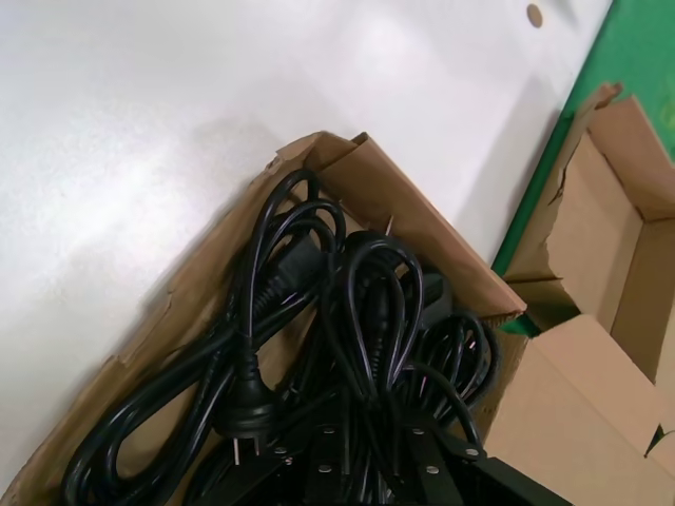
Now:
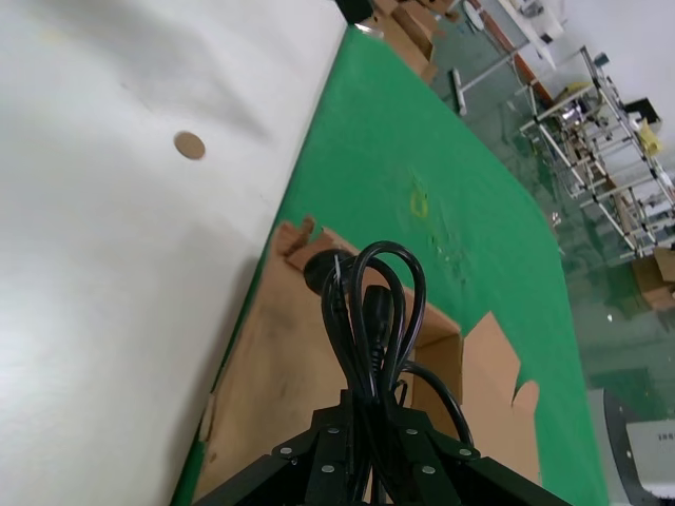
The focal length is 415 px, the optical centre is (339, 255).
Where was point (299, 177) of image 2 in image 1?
[593, 61]
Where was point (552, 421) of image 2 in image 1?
out of view
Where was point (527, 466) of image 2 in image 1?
out of view
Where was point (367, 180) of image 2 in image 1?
[636, 80]
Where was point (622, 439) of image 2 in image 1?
out of view
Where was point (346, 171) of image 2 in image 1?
[623, 67]
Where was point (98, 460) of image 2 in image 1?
[482, 190]
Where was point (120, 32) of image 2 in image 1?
out of view
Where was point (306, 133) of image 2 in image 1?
[600, 27]
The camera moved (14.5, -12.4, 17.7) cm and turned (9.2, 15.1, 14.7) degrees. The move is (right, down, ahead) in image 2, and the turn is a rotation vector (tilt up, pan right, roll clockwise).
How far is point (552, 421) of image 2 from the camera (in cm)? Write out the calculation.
In image 1: out of view, so can't triangulate
Depth by eye ≈ 54.3 cm
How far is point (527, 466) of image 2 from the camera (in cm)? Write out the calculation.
In image 1: out of view, so can't triangulate
Depth by eye ≈ 46.5 cm
